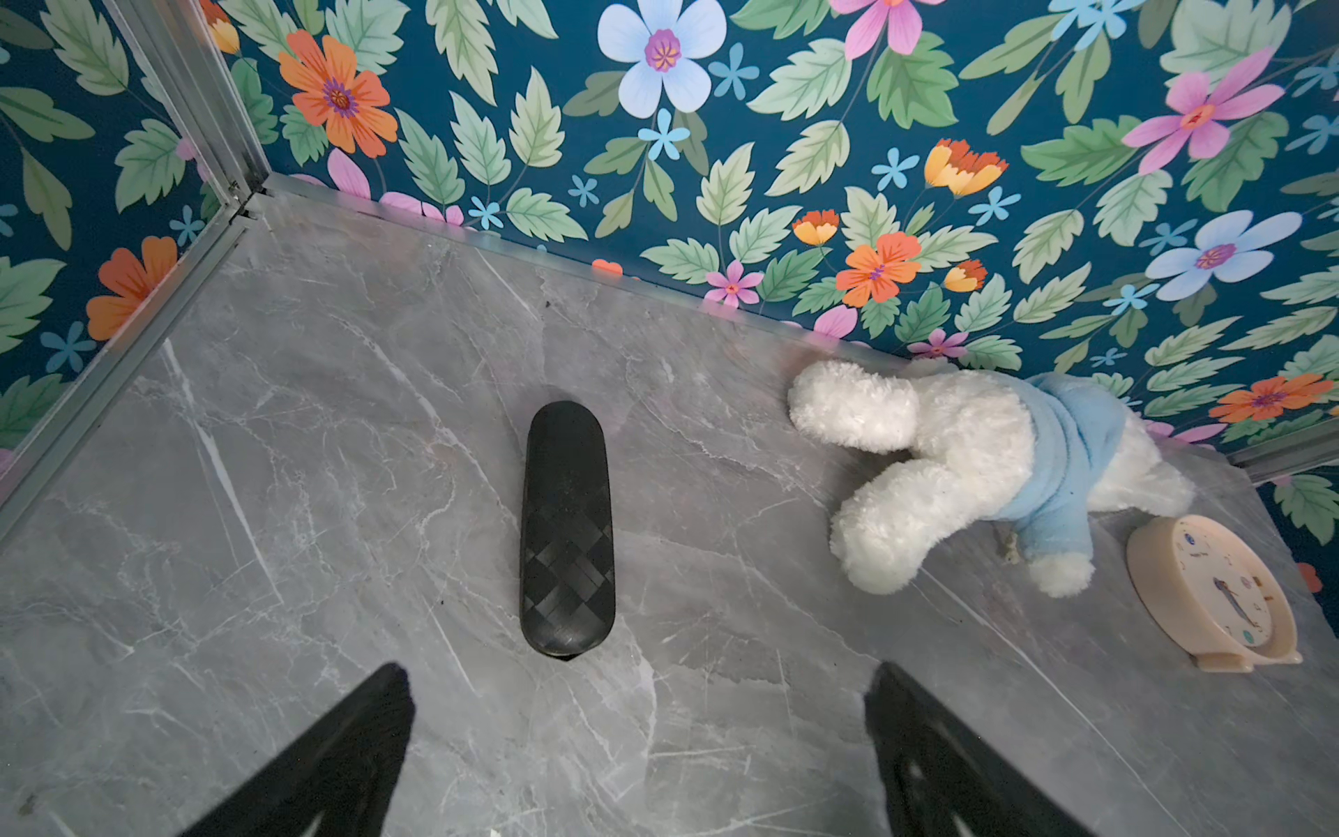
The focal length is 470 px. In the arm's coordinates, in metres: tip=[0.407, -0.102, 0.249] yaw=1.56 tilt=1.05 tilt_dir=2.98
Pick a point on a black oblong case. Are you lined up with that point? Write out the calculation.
Black oblong case: at (565, 507)
Spot straight below the gripper: (547, 720)
Offset right in the image: about -0.005 m (measured in the arm's xy plane; from this camera angle, the point appears right of the landing spot)
Offset up in the image: about 0.113 m
Image right, in the arm's axes = (cos(yaw), sin(yaw)) = (cos(1.56), sin(1.56)) = (0.011, 1.000)
Image up, in the arm's axes = (-sin(yaw), cos(yaw)) = (-1.000, 0.011)
Move = offset right * image right + offset up * image up = -0.005 * (0.011, 1.000) + 0.113 * (-1.000, 0.011) = (-0.113, -0.004) m
New position = tip + move = (0.407, -0.102) + (-0.113, -0.004) = (0.294, -0.106) m
Length of the move = sqrt((-0.113)^2 + (-0.004)^2) = 0.113 m
Lined up (within 0.02 m)? 0.113 >= 0.02, so no
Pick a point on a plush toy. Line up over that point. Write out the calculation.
Plush toy: at (1034, 451)
Spot straight below the gripper: (547, 720)
Offset right in the image: about 0.333 m
Offset up in the image: about 0.162 m
Image right, in the arm's axes = (cos(yaw), sin(yaw)) = (cos(1.56), sin(1.56)) = (0.011, 1.000)
Image up, in the arm's axes = (-sin(yaw), cos(yaw)) = (-1.000, 0.011)
Move = offset right * image right + offset up * image up = 0.333 * (0.011, 1.000) + 0.162 * (-1.000, 0.011) = (-0.158, 0.335) m
New position = tip + move = (0.407, -0.102) + (-0.158, 0.335) = (0.249, 0.233) m
Length of the move = sqrt((-0.158)^2 + 0.335^2) = 0.370 m
Already lined up (within 0.02 m)? 0.370 >= 0.02, so no
